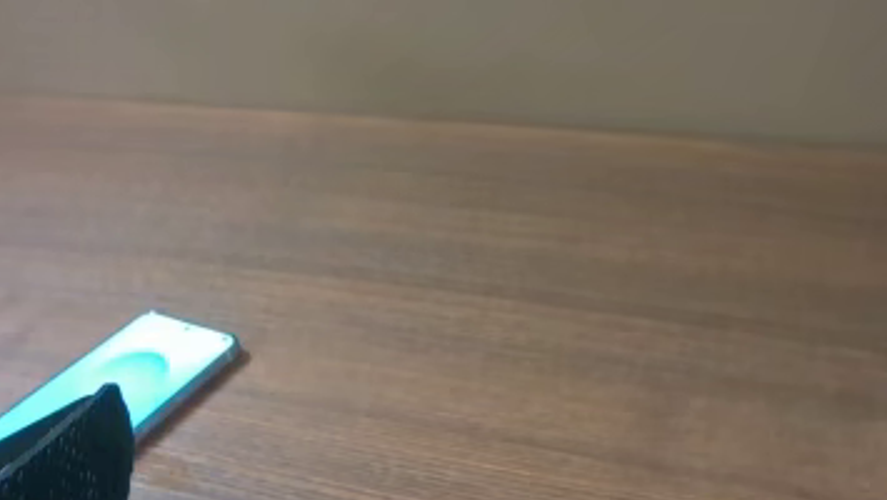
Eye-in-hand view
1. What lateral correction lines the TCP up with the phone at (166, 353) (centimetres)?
17.8 cm left.
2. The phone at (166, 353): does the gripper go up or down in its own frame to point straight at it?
Down.
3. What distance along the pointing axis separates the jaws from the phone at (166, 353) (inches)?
Roughly 9.7 in.
